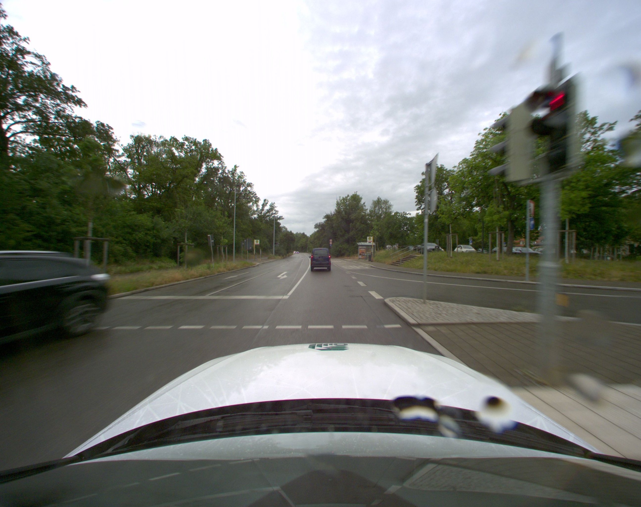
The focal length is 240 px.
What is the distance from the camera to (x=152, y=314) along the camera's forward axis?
6.19 meters

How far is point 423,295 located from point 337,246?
47.3 meters

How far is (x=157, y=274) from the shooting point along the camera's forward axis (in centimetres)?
1111

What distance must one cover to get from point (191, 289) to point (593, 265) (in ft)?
62.8

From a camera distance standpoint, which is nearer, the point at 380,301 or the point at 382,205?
the point at 380,301

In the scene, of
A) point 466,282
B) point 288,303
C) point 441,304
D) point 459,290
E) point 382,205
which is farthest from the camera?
point 382,205

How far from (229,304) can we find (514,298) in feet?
28.3

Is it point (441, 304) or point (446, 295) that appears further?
point (446, 295)

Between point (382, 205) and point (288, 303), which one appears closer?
point (288, 303)

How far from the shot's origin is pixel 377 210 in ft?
189

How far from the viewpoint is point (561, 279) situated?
10756 millimetres

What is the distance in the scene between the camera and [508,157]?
117 inches

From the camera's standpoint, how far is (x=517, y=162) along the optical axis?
292 cm

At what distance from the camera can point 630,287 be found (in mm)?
8781

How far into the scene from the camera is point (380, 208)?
5814 cm

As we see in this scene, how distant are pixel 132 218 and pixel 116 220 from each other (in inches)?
45.9

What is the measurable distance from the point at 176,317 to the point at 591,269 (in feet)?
57.3

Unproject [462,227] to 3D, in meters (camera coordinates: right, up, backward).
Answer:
(36.53, 6.33, -63.57)

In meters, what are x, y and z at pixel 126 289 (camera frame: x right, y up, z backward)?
(-4.58, -0.85, -5.52)

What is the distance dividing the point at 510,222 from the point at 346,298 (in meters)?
18.2

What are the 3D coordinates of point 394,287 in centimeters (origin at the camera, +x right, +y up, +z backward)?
(284, -143, -989)

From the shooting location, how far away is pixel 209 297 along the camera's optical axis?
26.7 feet

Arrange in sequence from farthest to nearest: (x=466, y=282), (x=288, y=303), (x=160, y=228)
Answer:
(x=160, y=228) > (x=466, y=282) > (x=288, y=303)
